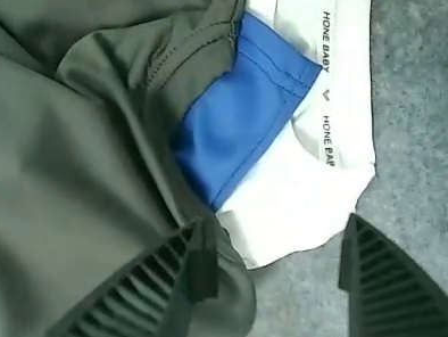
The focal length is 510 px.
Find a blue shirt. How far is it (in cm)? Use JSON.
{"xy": [242, 115], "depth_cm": 24.3}
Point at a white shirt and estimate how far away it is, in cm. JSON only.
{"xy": [322, 42], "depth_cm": 24.2}
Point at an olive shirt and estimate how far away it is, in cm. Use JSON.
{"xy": [22, 123], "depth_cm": 21.1}
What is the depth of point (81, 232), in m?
0.208
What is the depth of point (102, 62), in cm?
23.9
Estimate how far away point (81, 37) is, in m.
0.259
